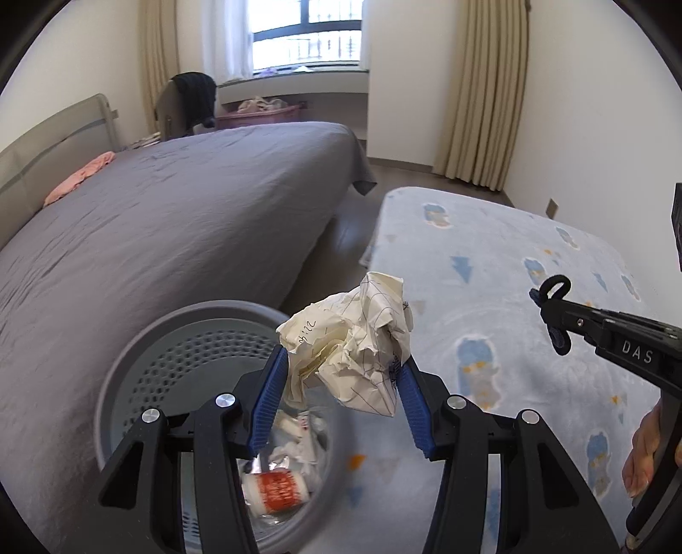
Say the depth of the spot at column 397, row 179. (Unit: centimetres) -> 166.6 cm
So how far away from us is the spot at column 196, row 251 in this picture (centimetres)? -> 35.6 cm
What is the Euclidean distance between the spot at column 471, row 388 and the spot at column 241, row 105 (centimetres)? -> 253.7 cm
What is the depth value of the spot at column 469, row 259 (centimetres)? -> 35.4 cm
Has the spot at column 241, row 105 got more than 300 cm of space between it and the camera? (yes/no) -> No
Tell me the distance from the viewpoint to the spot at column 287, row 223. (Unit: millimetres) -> 587 mm
